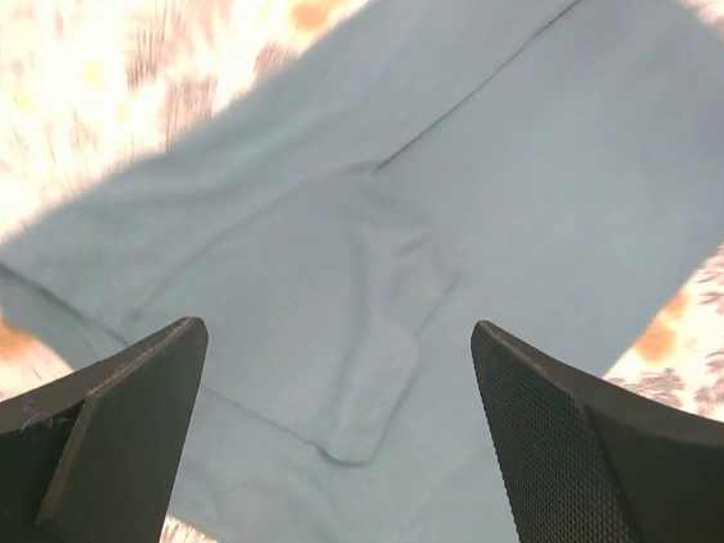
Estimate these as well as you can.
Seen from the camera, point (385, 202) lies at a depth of 42.1 centimetres.
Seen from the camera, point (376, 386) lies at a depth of 38.2 centimetres.
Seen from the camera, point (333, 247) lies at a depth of 40.3 centimetres.
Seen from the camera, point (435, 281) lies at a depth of 41.2 centimetres.
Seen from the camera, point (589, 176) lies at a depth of 45.9 centimetres.
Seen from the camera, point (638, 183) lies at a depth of 46.5 centimetres.
